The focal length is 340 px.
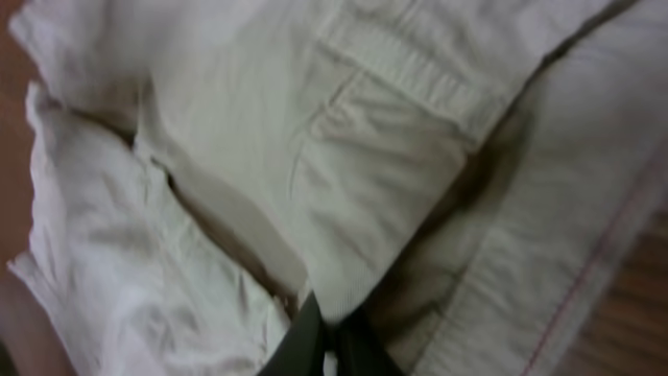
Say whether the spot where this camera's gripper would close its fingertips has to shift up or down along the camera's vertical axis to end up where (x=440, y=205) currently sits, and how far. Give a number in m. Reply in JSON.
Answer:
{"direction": "up", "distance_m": 0.028}

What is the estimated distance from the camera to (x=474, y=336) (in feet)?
0.413

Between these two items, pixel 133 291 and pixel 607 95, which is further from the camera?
pixel 133 291

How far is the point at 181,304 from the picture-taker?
0.194 metres

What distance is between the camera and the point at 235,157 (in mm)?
188

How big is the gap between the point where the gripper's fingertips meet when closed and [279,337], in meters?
0.068

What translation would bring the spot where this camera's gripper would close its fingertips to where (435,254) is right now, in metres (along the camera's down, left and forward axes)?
(-0.009, -0.041, 0.036)

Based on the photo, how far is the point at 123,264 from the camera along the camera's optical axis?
0.240 meters

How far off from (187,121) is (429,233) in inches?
6.63

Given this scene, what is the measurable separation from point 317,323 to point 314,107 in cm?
10.8

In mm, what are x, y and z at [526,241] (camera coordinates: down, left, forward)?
(19, -67, 116)

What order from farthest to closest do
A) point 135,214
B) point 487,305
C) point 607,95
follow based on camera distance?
point 135,214 → point 487,305 → point 607,95

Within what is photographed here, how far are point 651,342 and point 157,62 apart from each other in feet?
1.006

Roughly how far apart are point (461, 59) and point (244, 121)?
114mm

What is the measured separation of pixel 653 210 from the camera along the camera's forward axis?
0.100 metres

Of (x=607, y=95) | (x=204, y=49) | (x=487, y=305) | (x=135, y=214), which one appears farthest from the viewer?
(x=135, y=214)

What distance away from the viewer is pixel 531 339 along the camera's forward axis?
0.117 metres

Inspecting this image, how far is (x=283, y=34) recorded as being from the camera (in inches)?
6.89

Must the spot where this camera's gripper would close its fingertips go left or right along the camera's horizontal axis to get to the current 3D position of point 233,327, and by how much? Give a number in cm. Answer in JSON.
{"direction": "left", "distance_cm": 4.8}

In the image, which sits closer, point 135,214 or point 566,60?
point 566,60

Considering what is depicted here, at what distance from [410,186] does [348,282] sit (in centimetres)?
4.6

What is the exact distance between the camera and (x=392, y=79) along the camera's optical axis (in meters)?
0.138

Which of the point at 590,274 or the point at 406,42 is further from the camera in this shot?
the point at 406,42

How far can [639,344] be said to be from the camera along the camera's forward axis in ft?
0.340

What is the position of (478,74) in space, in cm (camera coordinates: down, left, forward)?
(-4.0, -5.3, 12.1)

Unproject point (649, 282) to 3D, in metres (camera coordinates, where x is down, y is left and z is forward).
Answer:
(0.029, -0.097, 0.102)

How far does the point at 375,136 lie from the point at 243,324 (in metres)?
0.109
